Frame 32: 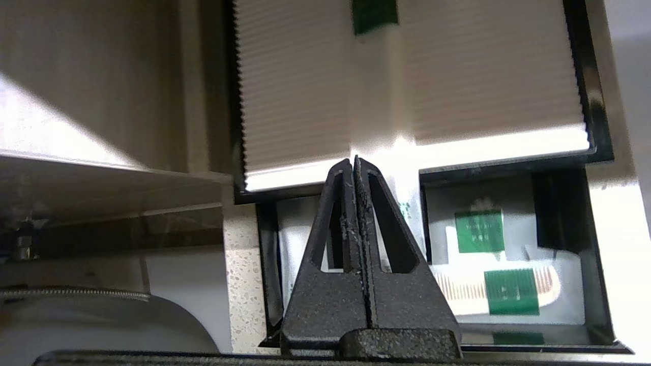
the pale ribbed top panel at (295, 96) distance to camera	8.4 inches
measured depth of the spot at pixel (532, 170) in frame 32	6.8 inches
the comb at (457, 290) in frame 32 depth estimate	8.6 inches
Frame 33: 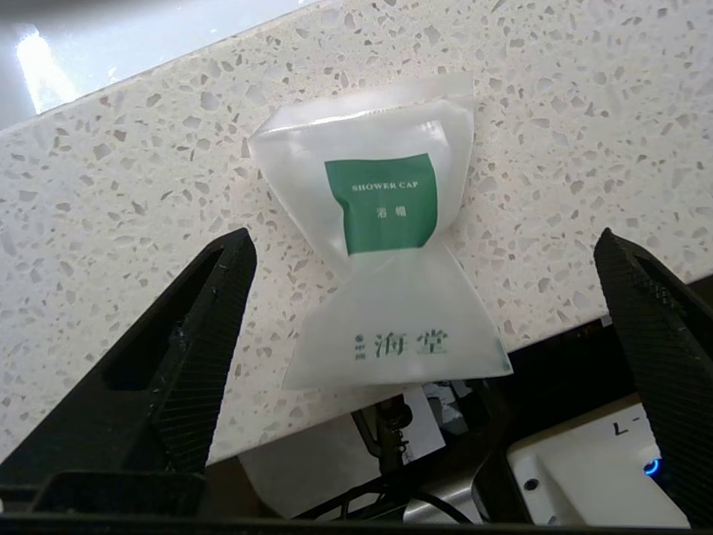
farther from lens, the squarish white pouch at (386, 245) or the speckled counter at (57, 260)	The speckled counter
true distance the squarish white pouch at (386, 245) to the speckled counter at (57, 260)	4.4 inches
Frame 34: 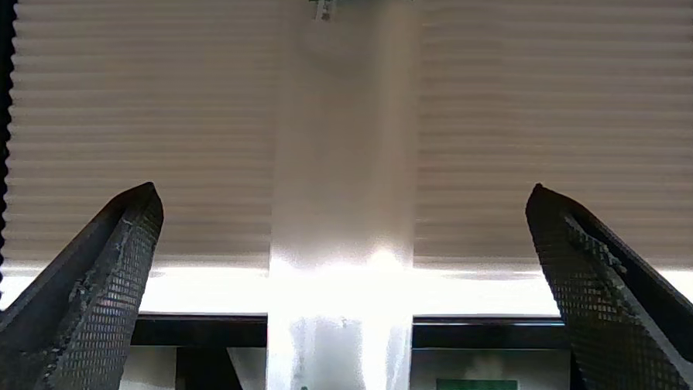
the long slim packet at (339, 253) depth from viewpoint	5.0 inches
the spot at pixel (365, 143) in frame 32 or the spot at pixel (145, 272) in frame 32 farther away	The spot at pixel (145, 272) in frame 32
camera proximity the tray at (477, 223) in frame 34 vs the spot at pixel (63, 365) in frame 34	The spot at pixel (63, 365) in frame 34
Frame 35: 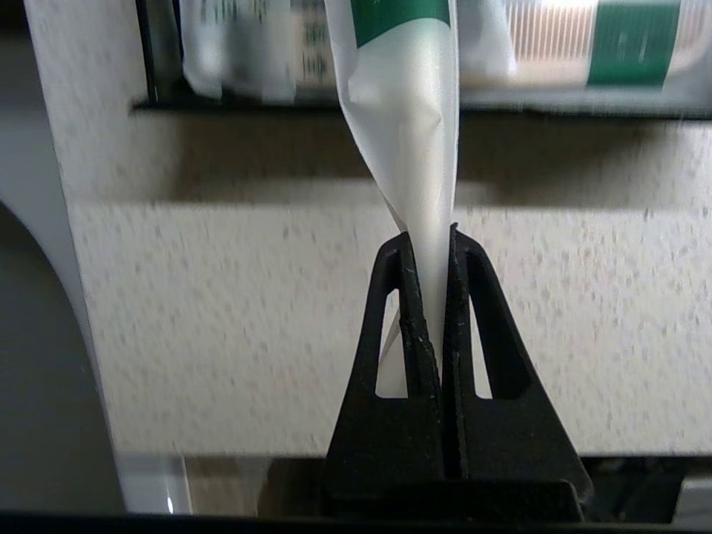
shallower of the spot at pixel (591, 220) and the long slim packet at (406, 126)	The long slim packet at (406, 126)
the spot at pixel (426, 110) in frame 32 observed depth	7.5 inches
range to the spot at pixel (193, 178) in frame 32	10.7 inches
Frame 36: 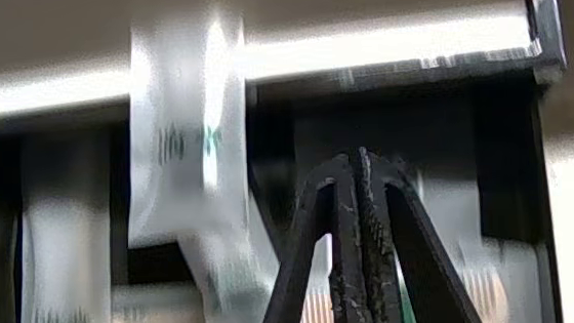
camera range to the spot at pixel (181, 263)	10.2 inches
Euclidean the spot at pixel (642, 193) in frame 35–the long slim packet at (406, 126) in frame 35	5.9 inches
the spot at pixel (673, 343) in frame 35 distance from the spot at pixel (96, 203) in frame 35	11.1 inches
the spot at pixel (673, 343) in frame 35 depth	9.2 inches
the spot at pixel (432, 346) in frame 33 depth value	5.2 inches
